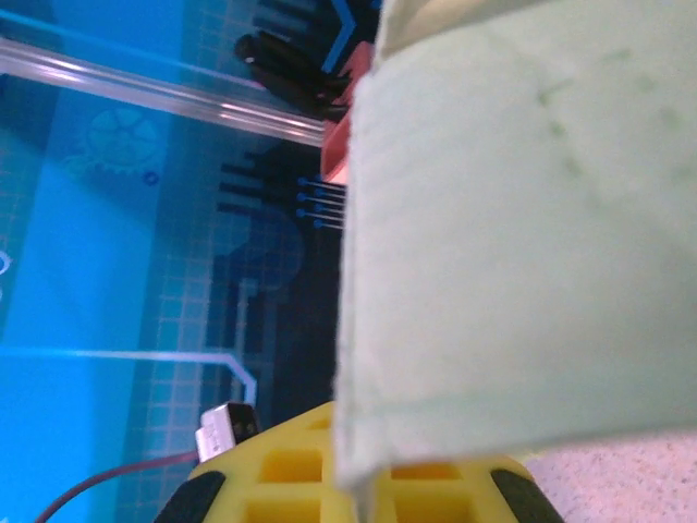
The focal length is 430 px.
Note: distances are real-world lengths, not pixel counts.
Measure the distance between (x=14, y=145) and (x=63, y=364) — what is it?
385mm

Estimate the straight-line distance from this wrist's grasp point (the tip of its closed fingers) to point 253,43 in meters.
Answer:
0.446

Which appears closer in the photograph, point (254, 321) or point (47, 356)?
point (47, 356)

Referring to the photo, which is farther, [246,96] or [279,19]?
[246,96]

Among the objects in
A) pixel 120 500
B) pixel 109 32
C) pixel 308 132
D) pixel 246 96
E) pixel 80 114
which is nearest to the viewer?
pixel 120 500

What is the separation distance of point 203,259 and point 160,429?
0.303 metres

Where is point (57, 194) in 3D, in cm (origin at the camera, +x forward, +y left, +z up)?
(73.0, 50.7, 12.3)

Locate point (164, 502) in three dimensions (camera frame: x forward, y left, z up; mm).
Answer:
(680, 298, -382)

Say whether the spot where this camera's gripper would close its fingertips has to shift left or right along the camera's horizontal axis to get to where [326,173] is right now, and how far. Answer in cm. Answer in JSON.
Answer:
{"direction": "left", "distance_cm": 3.1}

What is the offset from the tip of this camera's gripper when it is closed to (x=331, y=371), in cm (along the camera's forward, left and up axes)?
(75.9, 3.8, -17.5)

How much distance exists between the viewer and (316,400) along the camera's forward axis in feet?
2.703

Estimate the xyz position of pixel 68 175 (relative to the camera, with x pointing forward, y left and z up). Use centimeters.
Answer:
(74.4, 49.7, 15.9)

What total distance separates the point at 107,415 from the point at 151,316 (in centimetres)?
17.1

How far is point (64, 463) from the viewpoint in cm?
64.1

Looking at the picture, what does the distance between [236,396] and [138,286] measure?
0.857 ft

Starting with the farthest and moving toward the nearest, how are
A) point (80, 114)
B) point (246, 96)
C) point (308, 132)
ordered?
point (308, 132) > point (246, 96) > point (80, 114)

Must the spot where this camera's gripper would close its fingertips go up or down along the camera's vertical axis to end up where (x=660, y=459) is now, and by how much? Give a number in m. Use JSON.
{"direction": "down", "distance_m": 0.113}

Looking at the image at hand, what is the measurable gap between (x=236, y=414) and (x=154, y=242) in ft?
1.800

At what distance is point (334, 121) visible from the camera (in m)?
0.499

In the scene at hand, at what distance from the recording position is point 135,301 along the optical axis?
738 mm

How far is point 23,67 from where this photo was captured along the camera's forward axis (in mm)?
743

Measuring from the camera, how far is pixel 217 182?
33.60 inches

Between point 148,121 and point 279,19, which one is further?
point 148,121

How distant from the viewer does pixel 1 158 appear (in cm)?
70.8

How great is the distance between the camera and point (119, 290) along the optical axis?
73.2 centimetres

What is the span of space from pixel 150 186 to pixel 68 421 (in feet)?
1.378

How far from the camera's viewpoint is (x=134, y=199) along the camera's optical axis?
781 millimetres
